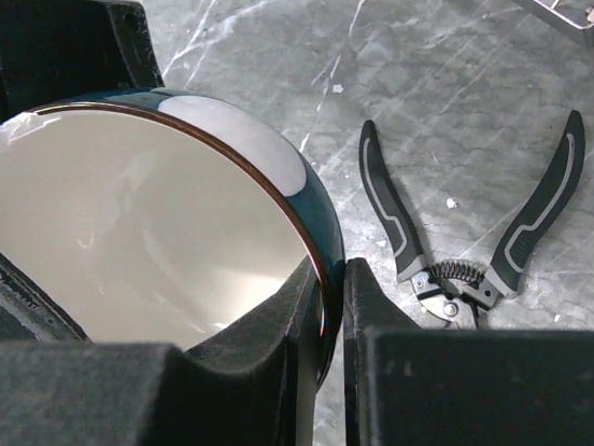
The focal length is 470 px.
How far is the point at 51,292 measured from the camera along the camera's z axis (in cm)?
15.7

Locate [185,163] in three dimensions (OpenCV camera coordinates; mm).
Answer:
(-31, -17, 135)

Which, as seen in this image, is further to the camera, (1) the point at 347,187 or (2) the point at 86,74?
(1) the point at 347,187

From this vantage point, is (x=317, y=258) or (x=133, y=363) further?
(x=317, y=258)

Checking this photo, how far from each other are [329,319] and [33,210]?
92 millimetres

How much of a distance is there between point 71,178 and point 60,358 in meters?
0.117

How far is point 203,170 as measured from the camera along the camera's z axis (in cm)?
13.5

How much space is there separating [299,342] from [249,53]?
1.029ft

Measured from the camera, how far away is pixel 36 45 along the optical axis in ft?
0.610

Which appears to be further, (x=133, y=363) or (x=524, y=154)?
(x=524, y=154)

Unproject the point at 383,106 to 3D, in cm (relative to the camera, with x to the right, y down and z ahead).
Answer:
(5.7, -7.6, 29.7)

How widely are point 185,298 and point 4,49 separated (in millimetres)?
110

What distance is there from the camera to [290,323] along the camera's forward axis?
3.60 inches

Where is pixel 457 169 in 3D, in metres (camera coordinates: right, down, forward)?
(0.096, -0.032, 0.269)

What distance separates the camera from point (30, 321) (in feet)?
0.473

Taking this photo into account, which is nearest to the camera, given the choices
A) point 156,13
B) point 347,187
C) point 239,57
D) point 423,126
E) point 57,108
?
point 57,108

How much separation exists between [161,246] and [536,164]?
0.648 ft

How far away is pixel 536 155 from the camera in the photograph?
0.241 m

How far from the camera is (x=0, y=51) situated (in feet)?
0.579

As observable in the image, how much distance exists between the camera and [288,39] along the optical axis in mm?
341

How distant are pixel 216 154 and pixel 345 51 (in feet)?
0.705

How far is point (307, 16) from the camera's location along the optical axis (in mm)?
330

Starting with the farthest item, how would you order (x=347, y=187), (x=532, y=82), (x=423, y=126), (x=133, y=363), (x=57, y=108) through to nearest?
(x=347, y=187) → (x=423, y=126) → (x=532, y=82) → (x=57, y=108) → (x=133, y=363)
